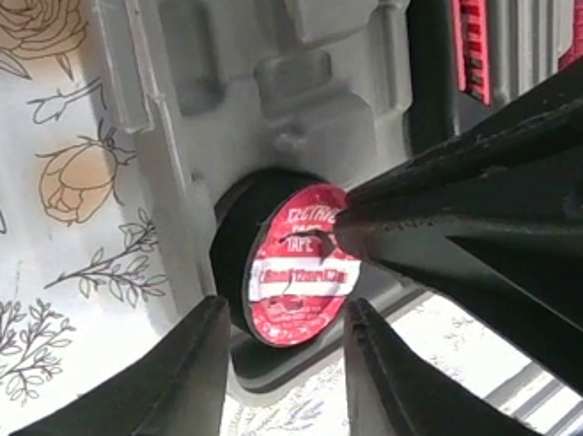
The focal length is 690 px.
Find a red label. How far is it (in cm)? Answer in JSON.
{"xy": [302, 277], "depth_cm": 17.1}
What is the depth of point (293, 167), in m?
0.174
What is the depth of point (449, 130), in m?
0.197
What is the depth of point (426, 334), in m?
0.249
